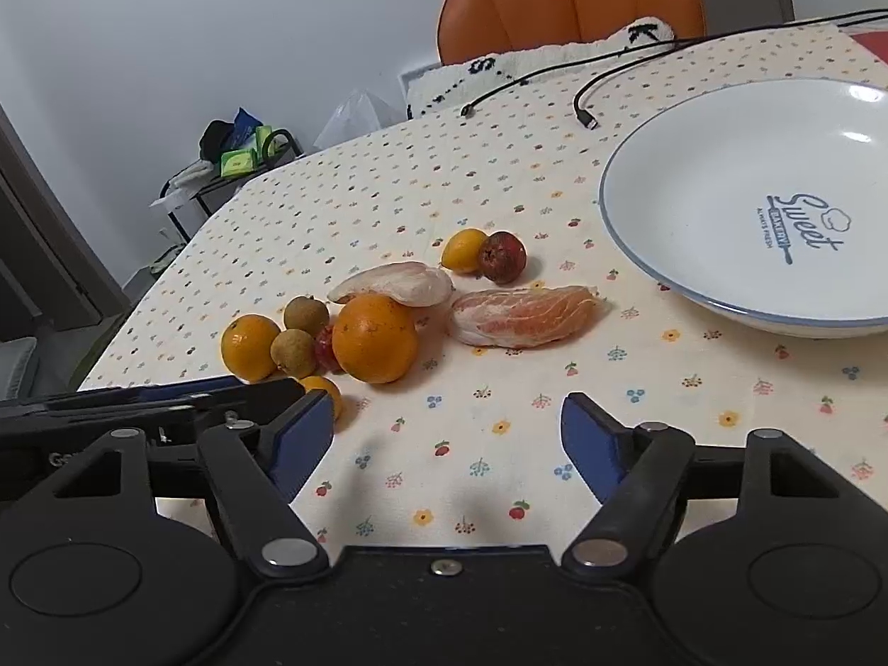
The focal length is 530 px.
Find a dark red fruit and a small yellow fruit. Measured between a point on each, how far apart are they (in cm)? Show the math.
Dark red fruit: at (499, 254), depth ≈ 27.2 cm
Small yellow fruit: at (460, 254), depth ≈ 29.3 cm
Offset across the image ≈ 2.0 cm
Depth offset = 29.3 − 27.2 = 2.1 cm
Distance = √(offset across the image² + depth offset²) = √(2.0² + 2.1²) = 2.9 cm
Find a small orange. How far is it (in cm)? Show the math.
Location: (373, 331)
Opposite edges: (375, 293), (375, 384)
Size in the image = 384 − 293 = 91 px
Actual size ≈ 4.3 cm
Distance = focal length × actual size / size in the image = 530 × 4.3 / 91 = 25.0 cm
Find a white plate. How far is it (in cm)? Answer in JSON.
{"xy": [794, 206], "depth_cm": 22.9}
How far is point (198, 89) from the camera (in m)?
1.911
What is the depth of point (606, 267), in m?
0.261
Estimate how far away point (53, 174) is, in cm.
217.1
